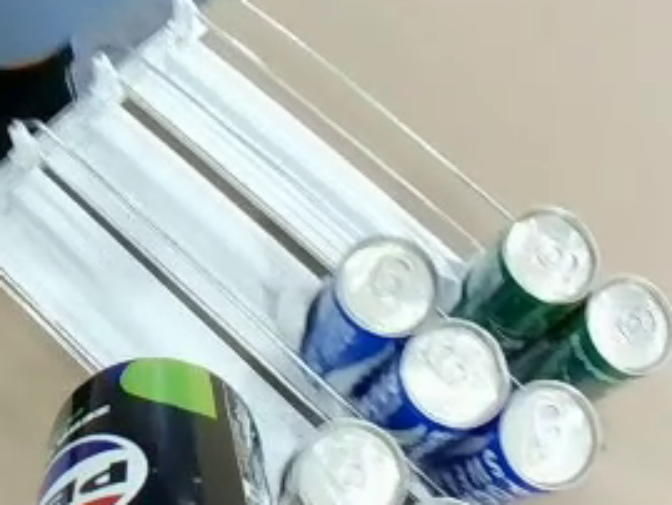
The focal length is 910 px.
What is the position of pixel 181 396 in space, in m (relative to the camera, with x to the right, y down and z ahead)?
(-0.030, 0.028, 0.171)

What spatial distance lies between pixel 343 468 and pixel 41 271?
243 mm

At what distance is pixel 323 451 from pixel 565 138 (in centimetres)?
34.1

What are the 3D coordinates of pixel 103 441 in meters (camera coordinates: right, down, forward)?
(-0.041, 0.034, 0.155)

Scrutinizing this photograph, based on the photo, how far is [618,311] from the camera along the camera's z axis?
1.446 feet

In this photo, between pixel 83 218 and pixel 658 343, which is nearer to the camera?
pixel 658 343

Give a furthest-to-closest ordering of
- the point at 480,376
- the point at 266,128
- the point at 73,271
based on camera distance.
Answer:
the point at 266,128
the point at 73,271
the point at 480,376

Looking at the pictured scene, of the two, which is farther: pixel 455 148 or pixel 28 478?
pixel 455 148

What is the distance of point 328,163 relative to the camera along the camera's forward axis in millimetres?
597

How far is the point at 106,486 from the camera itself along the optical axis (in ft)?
0.457

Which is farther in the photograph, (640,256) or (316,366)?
(640,256)

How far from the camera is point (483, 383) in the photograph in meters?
0.415

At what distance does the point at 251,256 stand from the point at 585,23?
0.339 m

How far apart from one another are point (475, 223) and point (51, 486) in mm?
477

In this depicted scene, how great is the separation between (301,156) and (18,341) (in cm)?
21.9

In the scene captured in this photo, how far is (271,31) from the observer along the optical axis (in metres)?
0.633

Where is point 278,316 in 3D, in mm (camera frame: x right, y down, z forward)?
(-35, 39, 551)

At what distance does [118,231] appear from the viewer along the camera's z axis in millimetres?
556

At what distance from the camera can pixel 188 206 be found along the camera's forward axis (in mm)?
569

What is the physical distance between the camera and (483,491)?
44.6 centimetres

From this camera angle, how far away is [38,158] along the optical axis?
56.1 centimetres

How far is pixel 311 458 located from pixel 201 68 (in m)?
0.311

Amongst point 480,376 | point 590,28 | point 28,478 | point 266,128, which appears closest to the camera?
point 480,376
